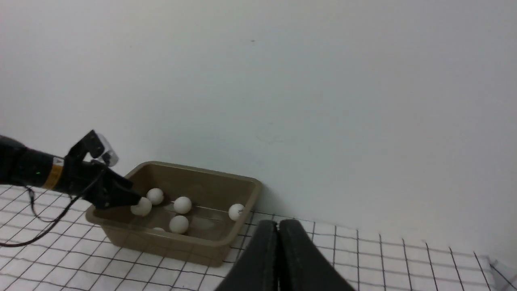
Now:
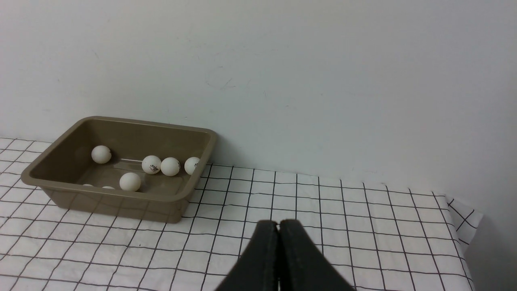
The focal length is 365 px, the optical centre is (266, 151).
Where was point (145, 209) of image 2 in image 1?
[190, 252]
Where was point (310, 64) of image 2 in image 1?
[351, 123]
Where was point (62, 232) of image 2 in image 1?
[115, 269]
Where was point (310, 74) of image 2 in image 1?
[351, 132]
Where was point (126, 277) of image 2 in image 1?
out of view
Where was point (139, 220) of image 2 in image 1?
[184, 262]
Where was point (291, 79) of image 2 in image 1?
[333, 136]
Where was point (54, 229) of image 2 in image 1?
[107, 265]
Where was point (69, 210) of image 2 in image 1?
[122, 248]
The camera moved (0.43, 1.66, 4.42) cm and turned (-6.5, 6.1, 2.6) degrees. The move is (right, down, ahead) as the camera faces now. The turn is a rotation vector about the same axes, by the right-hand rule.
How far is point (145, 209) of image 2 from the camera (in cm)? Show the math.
Same point in image 1: (190, 252)
Lens distortion: small
Without the rotation = (190, 252) rotated by (6.5, -6.1, -2.6) degrees = (155, 215)
Shift in x = 155 - 145 = 10 px
Pixels from centre = 155 - 266 = -111 px
Depth = (focal length * move right - pixels from centre * move ahead) / shift = (365 * 0.43 - (-111) * 4.42) / 10 = (156.95 - (-490.62)) / 10 = 647.57 / 10 = 64.8 cm
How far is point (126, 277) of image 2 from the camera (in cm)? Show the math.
Same point in image 1: out of view, so can't triangulate
Estimated depth ≈ 58.1 cm
